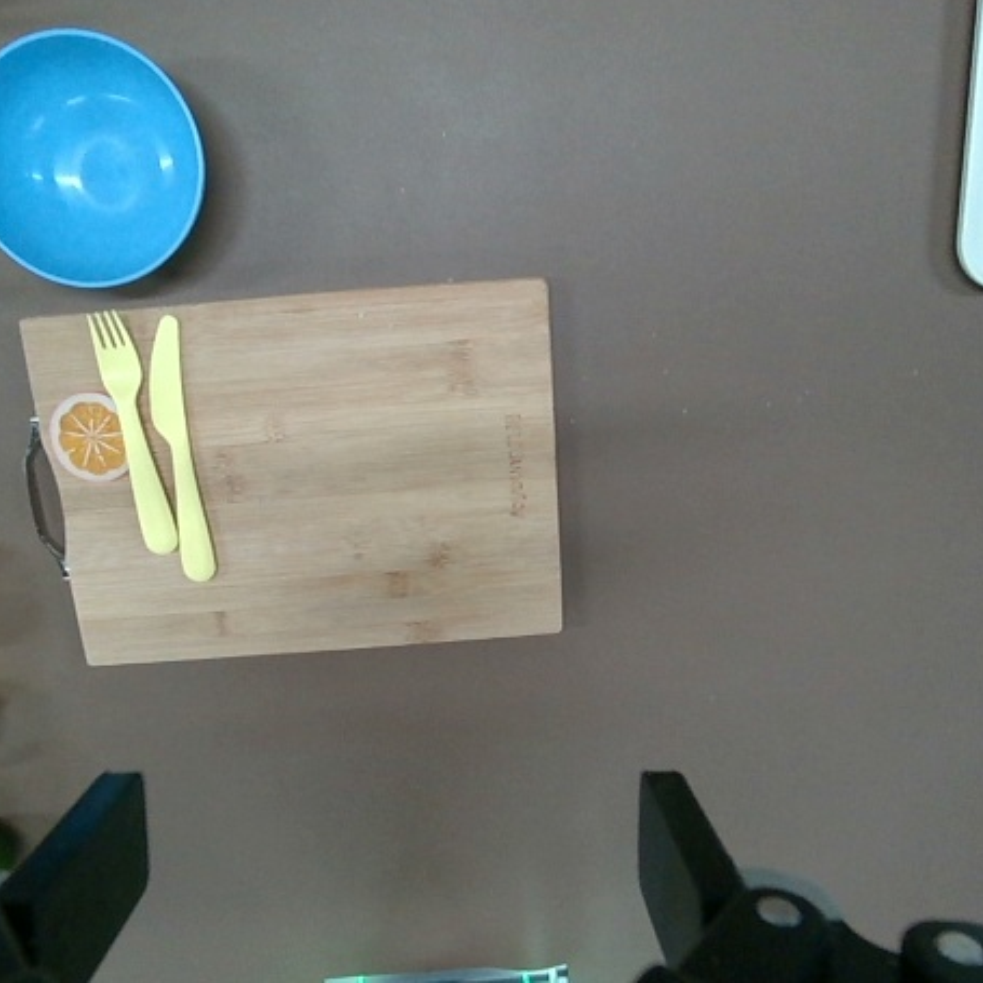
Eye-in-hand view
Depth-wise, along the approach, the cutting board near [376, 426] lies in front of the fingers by 380 mm.
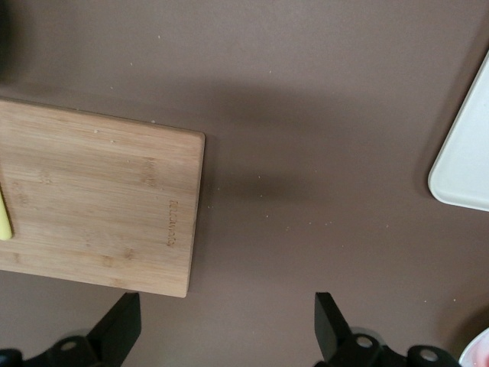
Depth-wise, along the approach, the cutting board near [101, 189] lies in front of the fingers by 190 mm.
